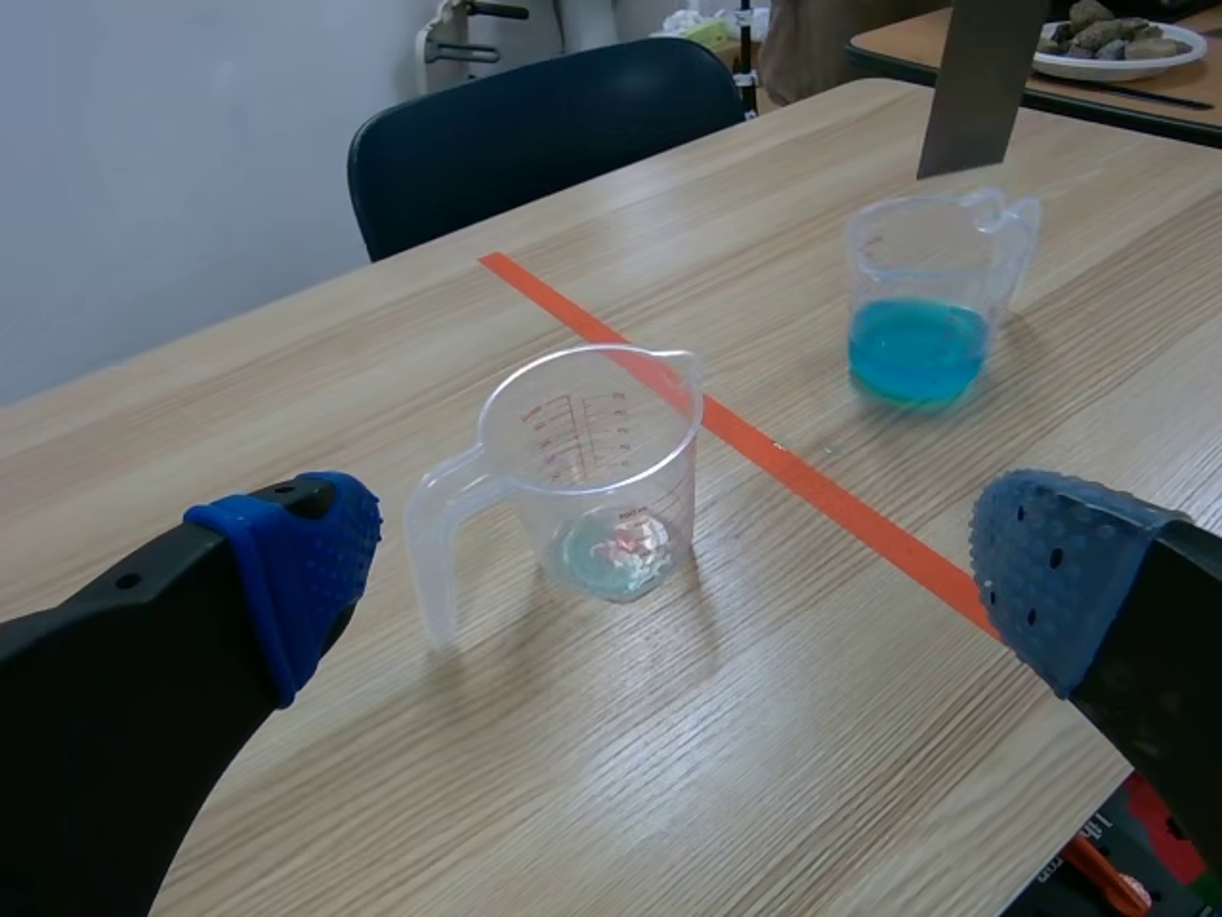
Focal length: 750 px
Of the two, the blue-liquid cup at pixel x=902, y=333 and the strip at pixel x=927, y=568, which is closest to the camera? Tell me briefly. Should be the strip.
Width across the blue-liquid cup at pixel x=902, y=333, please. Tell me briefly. roughly 0.081 m
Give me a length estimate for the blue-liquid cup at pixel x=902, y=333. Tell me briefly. Somewhere around 0.114 m.
